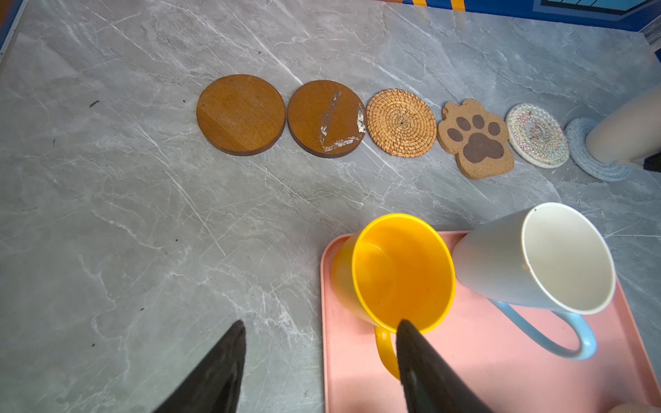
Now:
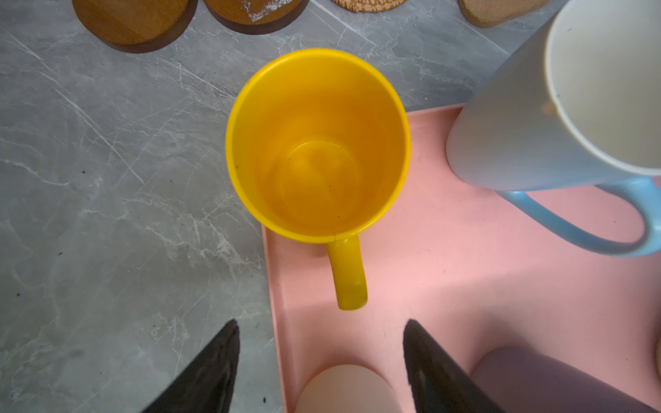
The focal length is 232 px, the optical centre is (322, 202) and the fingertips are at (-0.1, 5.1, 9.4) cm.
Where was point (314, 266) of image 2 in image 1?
[357, 342]
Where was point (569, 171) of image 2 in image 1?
[534, 300]
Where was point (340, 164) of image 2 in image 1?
[380, 262]
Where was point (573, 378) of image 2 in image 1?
out of view
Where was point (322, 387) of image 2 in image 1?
out of view
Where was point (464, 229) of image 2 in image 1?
[464, 322]
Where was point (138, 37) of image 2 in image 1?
[242, 147]
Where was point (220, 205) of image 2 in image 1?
[285, 282]
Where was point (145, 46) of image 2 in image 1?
[244, 153]
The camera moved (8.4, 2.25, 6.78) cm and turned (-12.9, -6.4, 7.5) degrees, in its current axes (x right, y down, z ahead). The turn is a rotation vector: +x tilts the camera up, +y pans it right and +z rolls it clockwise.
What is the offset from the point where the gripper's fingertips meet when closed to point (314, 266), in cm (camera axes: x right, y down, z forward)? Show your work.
Match in image 1: (357, 342)
Lens distortion: small
Corrected for the turn = (357, 342) rotated by (12.9, 6.4, -7.5) degrees = (393, 274)
Disparity in x = 393 − 314 = 79 px
Pixels from centre = 393 − 322 = 71 px
Depth = (focal length × move right − pixels from centre × move ahead) ÷ disparity = (232 × 8.4 − 71 × 6.78) ÷ 79 = (1948.8 − 481.38) ÷ 79 = 1467.42 ÷ 79 = 18.6 cm
Right of the camera ≈ -0.6 cm
Down from the camera ≈ 4.9 cm
Offset = (right, down, depth) − fingertips = (-0.6, 4.9, 18.6) − (-0.1, 5.1, 9.4) = (-0.5, -0.2, 9.2) cm
Would the fingertips close on that exact spot? no
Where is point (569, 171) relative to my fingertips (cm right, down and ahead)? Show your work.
Match in image 1: (534, 300)
Lens distortion: small, but non-square pixels can throw off triangulation
Depth ≈ 10.9 cm
Right of the camera ≈ 11.6 cm
Down from the camera ≈ -1.3 cm
Offset = (right, down, depth) − fingertips = (11.6, -1.3, 10.9) − (-0.1, 5.1, 9.4) = (11.7, -6.4, 1.5) cm
Would the fingertips close on that exact spot? no
